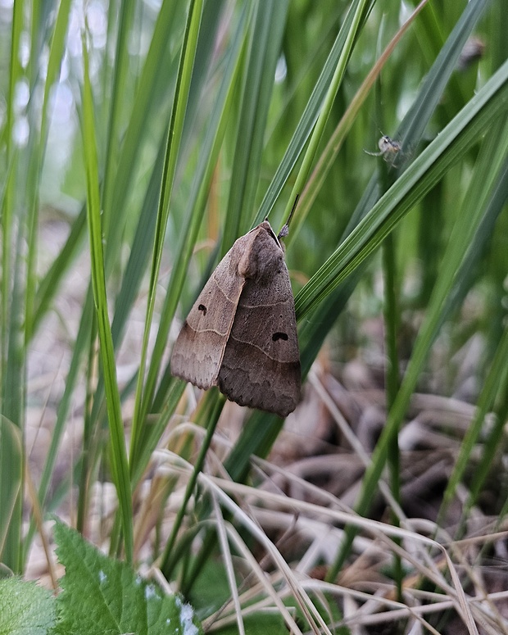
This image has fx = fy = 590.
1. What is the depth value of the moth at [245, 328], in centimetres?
8.7 cm
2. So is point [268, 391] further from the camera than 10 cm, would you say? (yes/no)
no
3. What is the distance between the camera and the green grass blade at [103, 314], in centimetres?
7.5 cm
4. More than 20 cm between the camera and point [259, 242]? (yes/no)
no
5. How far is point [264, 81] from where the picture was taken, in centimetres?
8.2 cm
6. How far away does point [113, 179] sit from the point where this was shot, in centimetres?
9.2 cm
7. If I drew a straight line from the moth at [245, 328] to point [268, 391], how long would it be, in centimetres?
1.1 cm
